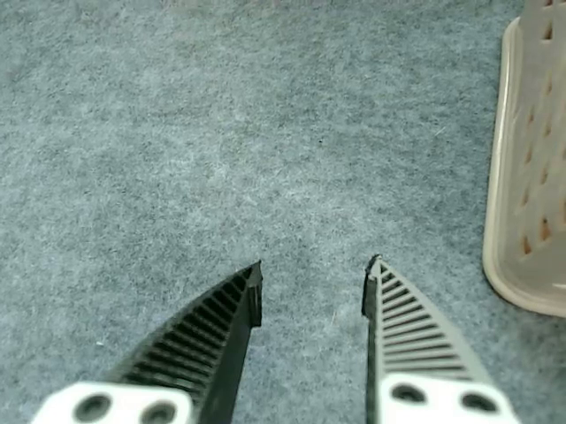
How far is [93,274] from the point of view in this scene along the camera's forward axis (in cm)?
18.7

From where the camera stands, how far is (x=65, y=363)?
0.173 meters

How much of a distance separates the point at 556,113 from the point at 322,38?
125mm

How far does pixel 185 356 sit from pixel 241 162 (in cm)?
11.8

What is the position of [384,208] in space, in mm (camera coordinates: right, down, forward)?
(44, -1, 171)

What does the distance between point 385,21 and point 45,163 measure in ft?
0.645

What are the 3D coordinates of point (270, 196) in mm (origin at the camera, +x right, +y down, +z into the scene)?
(-5, -7, 184)

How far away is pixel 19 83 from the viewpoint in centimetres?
24.8

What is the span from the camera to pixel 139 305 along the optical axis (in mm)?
177

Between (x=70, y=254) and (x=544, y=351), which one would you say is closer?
(x=544, y=351)

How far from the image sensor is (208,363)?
89mm

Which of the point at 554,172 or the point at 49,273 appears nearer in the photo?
the point at 554,172

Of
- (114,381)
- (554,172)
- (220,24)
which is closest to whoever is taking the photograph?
(114,381)

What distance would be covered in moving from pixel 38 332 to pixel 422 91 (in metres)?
0.209

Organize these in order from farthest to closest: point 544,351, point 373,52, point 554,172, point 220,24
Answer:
point 220,24 > point 373,52 > point 544,351 > point 554,172

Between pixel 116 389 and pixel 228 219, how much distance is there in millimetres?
112

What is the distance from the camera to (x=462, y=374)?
80 millimetres

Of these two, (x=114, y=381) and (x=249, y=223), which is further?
(x=249, y=223)

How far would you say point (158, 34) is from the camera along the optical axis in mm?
239

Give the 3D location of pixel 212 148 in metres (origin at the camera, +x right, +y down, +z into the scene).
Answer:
(-0.035, -0.032, 0.200)

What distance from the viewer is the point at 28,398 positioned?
17.1 cm

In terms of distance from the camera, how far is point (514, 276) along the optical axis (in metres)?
0.144
